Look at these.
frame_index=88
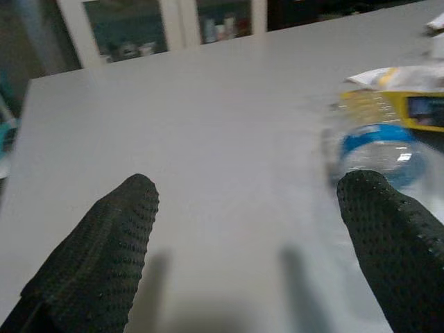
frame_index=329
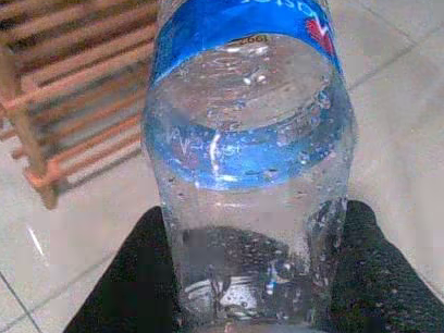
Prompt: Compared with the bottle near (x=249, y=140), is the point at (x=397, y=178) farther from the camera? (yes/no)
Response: Yes

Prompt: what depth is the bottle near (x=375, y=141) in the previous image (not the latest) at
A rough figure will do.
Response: About 19cm

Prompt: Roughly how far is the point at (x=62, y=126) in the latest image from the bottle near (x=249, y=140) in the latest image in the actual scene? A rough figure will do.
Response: About 78cm

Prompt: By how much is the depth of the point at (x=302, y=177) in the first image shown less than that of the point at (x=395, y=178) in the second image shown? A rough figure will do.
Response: 64cm

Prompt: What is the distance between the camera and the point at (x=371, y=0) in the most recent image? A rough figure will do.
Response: About 114cm

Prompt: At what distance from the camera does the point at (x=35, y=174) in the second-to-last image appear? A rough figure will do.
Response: About 28cm

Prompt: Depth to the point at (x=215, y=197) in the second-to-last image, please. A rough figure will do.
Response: About 22cm

